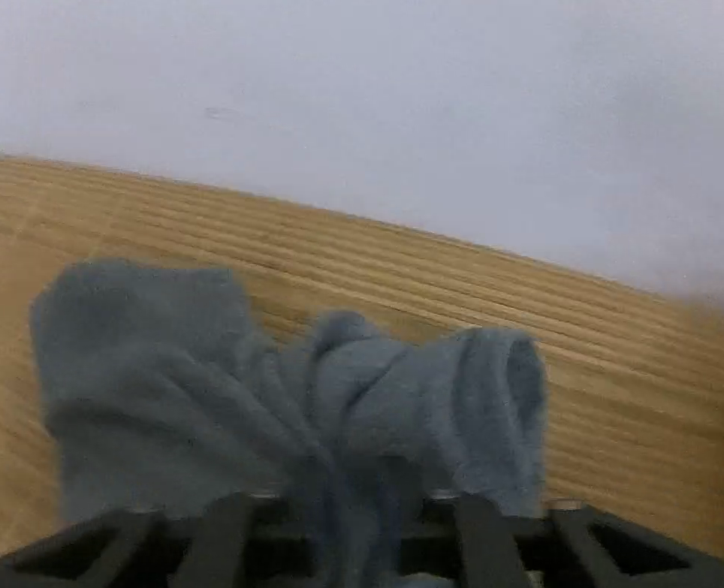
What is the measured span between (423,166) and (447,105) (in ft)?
0.102

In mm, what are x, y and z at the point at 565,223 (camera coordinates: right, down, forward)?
(88, -33, 231)

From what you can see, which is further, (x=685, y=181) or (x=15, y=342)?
(x=15, y=342)

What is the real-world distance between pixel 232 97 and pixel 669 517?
0.881 ft

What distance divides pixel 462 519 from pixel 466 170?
0.176 meters

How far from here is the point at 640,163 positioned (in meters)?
0.203

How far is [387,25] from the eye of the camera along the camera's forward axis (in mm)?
208

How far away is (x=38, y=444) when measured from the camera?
0.732 feet

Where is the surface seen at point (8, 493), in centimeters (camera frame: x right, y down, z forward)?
(-16.1, 8.5, 20.3)

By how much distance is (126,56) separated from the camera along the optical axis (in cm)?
25.1

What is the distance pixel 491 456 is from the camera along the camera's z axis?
0.535 ft

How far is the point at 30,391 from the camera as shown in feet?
0.816

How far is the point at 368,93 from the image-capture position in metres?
0.228

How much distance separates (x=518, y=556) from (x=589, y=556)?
11mm

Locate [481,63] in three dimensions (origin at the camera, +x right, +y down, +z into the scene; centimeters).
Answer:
(4.7, -9.3, 20.5)

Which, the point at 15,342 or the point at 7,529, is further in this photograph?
the point at 15,342

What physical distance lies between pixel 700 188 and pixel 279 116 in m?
0.187

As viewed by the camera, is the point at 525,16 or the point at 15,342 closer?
the point at 525,16

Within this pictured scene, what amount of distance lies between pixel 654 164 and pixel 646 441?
0.120m

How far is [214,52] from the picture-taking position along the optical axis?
237 millimetres

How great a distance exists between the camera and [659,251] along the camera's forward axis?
221 millimetres
